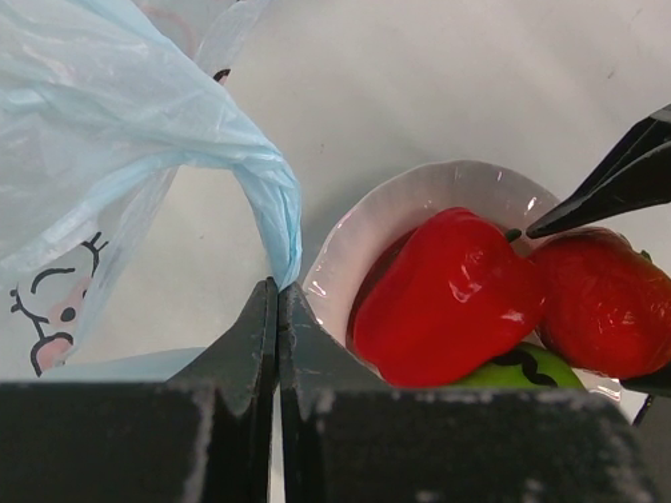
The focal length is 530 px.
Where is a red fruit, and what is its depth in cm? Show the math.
Pixel: (618, 320)
Endpoints: (562, 355), (643, 257)
Span in pixels = √((643 - 562)² + (355 - 257)²) = 127 px
Actual span ≈ 5.9 cm
Depth = focal length · actual span / span in pixels = 530 · 5.9 / 127 = 24.6 cm
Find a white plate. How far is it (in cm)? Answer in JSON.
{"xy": [502, 195], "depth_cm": 29.9}
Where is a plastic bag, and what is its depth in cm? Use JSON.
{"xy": [28, 114], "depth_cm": 23.8}
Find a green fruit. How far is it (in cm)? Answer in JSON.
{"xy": [528, 367], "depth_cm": 24.4}
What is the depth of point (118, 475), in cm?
3.2
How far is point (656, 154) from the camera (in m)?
0.202
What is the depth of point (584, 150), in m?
0.364
